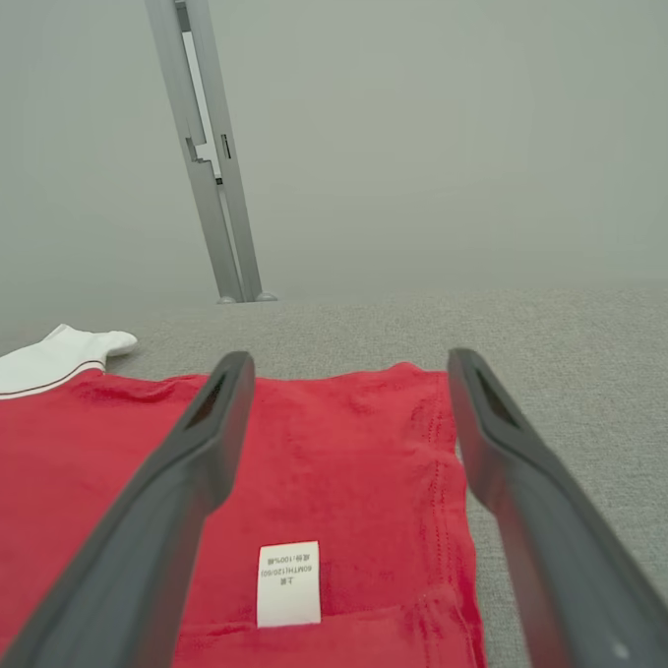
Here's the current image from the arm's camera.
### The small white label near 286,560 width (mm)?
26 mm.

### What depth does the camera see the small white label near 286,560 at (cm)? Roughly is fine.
21 cm.

